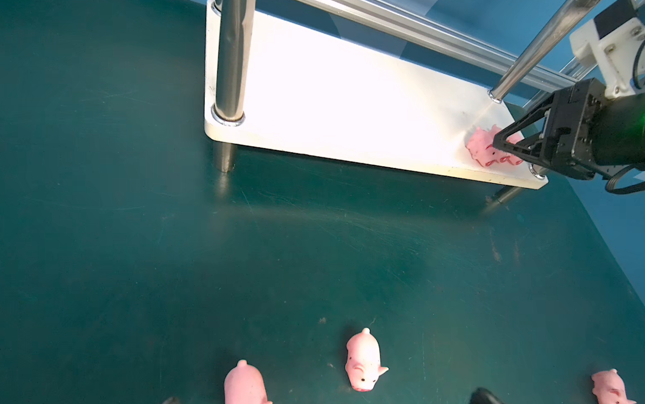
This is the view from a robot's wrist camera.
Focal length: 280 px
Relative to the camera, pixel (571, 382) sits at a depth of 34.2 cm.
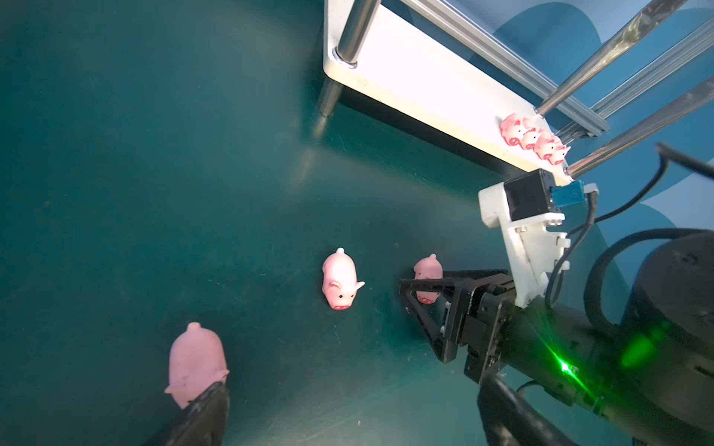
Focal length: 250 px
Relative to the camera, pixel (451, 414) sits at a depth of 24.2 cm.
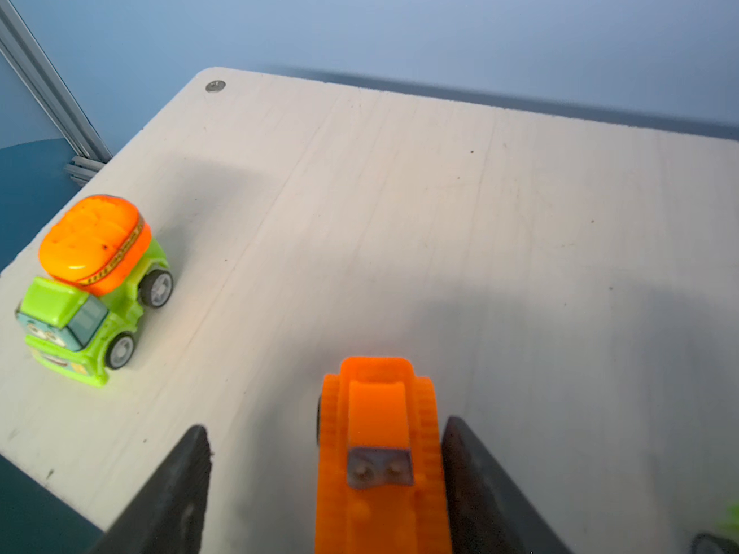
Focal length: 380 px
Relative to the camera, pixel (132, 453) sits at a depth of 10.7 cm.
